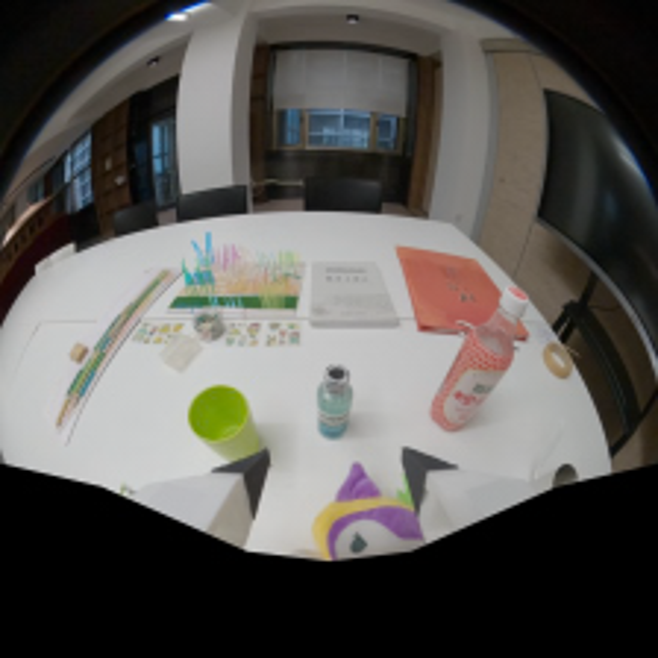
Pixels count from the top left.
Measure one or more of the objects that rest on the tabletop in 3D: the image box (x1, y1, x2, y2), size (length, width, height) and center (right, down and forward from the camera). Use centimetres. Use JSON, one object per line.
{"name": "small blue glass bottle", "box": [317, 364, 352, 438], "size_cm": [3.6, 3.2, 11.9], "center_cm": [0.4, 9.6, 28.9]}
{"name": "green plastic cup", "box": [188, 385, 261, 461], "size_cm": [7.8, 7.4, 9.2], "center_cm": [-12.3, 12.2, 27.3]}

